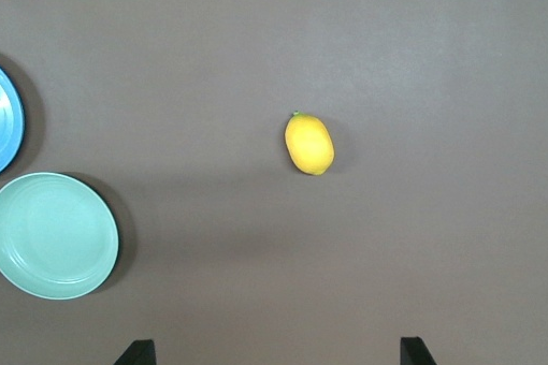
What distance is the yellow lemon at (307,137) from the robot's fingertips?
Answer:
approx 41.2 cm
